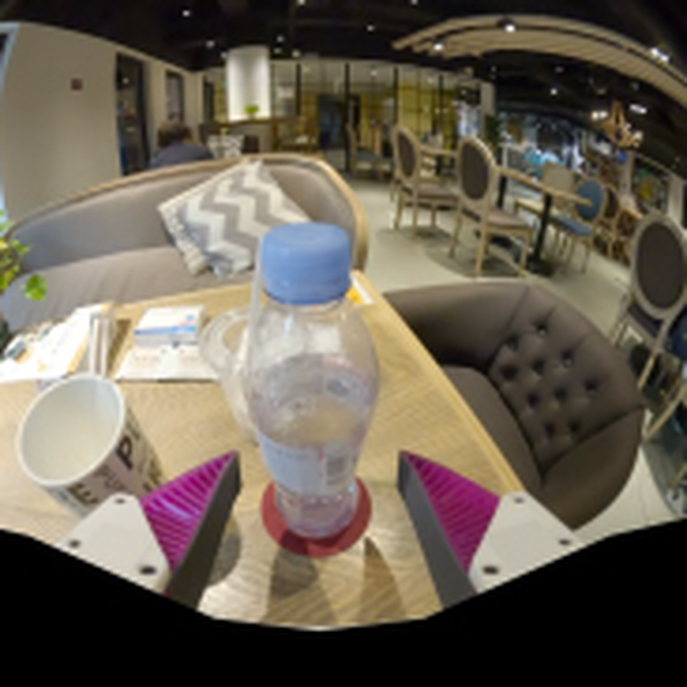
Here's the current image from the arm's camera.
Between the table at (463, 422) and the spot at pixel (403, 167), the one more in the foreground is the table at (463, 422).
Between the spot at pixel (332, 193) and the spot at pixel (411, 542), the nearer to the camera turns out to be the spot at pixel (411, 542).
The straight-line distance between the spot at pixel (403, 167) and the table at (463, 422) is nine feet.
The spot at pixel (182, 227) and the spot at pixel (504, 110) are twenty-two feet apart.
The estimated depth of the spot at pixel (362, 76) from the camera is fifteen feet.
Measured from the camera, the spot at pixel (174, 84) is twelve feet away.
